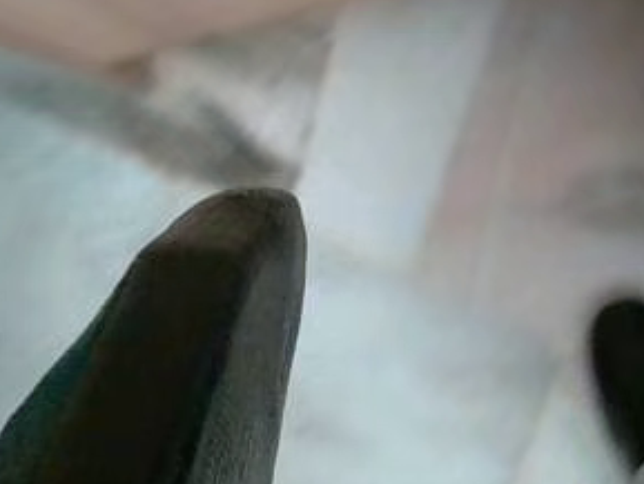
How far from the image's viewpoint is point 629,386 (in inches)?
24.93

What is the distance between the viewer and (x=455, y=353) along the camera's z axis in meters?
0.68

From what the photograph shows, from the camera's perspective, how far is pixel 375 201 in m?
0.70

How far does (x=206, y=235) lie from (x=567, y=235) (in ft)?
1.99

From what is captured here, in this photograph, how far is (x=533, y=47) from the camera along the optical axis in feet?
2.19

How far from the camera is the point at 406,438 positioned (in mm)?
690

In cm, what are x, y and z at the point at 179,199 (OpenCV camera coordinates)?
(-11.5, -3.7, 76.7)

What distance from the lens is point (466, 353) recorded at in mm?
680

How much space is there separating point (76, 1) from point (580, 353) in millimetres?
415

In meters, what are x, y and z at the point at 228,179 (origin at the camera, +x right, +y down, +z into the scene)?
(-0.074, -0.052, 0.749)

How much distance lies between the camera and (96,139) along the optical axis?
0.80m

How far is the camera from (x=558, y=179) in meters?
0.66

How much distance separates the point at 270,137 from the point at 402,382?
0.716ft

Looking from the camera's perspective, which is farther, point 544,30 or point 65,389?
point 544,30

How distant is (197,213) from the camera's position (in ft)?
0.29

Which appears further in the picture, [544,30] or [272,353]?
[544,30]

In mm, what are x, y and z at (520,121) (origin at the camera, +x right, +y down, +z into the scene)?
(150, -91, 670)

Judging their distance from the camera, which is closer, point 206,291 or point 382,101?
point 206,291

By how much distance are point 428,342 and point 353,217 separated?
112 mm

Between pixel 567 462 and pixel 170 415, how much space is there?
634 mm

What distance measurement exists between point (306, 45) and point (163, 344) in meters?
0.67
